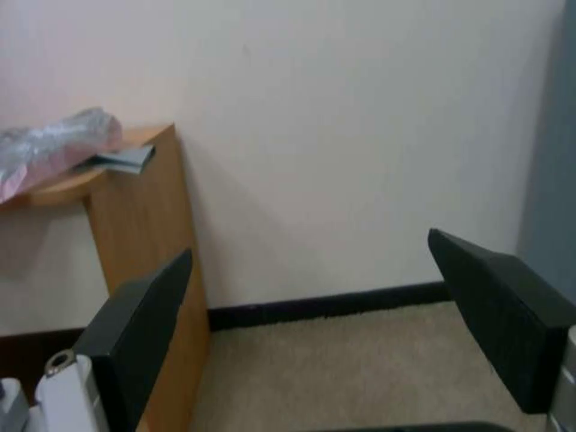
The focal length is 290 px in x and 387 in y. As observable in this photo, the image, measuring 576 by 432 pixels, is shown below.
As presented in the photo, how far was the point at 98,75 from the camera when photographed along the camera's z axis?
2.058ft

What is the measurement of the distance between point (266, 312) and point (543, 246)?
0.690 m

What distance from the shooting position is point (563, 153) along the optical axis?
0.603 meters

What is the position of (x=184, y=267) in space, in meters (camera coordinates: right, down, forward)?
(-0.043, 0.015, 0.119)

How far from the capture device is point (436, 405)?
60.8 centimetres

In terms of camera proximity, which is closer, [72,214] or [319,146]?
[72,214]

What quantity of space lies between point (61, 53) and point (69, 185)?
0.413m

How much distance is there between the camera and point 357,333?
773mm

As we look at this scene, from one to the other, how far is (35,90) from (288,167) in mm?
571

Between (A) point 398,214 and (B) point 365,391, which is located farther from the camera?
(A) point 398,214

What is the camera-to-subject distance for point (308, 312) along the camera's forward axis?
820 millimetres

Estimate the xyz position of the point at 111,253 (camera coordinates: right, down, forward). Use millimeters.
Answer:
(-246, 38, 402)

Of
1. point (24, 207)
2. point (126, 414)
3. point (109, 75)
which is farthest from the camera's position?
point (109, 75)

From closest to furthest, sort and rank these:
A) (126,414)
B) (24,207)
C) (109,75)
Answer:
(126,414) < (24,207) < (109,75)

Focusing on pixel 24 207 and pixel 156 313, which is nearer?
pixel 156 313

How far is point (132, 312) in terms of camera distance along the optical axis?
0.085m

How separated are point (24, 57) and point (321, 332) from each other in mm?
830

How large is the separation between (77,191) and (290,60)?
444 millimetres

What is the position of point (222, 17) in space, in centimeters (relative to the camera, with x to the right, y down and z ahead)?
(-13.8, -30.9, 60.1)

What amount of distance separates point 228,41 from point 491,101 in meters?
0.599

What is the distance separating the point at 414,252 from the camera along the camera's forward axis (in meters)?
0.776

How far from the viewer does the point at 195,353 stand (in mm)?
691

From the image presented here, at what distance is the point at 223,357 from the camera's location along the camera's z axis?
29.79 inches
